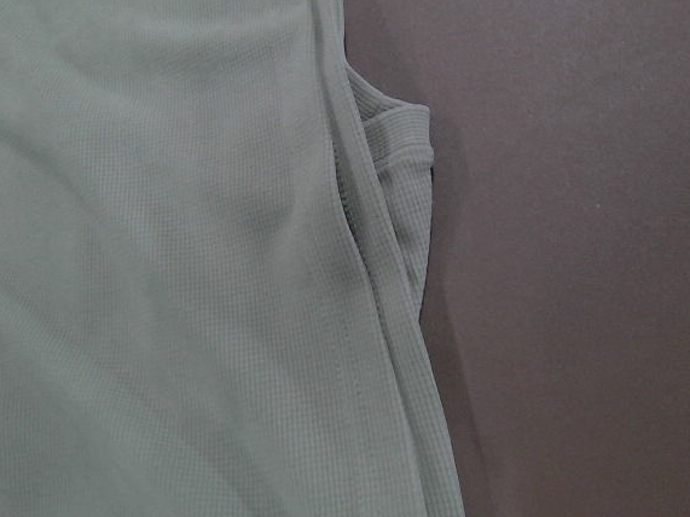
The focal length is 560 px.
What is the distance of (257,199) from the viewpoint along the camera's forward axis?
0.799ft

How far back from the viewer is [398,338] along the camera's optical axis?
0.21m

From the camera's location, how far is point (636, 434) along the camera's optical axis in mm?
187

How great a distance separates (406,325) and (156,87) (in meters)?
0.17

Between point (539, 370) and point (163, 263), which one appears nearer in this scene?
point (539, 370)

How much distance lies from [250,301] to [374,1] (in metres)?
0.15

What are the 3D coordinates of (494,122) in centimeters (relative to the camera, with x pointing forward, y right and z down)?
(22.7, 6.0, -5.5)

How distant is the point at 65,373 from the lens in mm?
247

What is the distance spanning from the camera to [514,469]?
195 mm

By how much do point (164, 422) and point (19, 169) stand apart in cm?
16.2

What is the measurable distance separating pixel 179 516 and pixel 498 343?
141mm

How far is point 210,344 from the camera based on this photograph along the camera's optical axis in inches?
9.20

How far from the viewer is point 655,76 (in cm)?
21.3

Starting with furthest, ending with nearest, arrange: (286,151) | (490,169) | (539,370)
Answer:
(286,151)
(490,169)
(539,370)

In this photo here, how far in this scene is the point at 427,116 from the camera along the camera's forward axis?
0.769 feet

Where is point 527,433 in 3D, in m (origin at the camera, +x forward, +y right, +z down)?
(0.196, 0.064, 0.061)

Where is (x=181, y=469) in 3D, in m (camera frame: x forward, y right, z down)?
(0.223, -0.066, 0.085)

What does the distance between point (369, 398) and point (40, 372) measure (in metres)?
0.15

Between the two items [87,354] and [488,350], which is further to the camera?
[87,354]

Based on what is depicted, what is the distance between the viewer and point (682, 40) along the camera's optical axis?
0.21 metres

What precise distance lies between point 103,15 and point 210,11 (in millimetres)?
67

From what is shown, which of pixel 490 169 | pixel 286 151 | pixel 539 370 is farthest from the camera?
pixel 286 151

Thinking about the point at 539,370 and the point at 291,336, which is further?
the point at 291,336
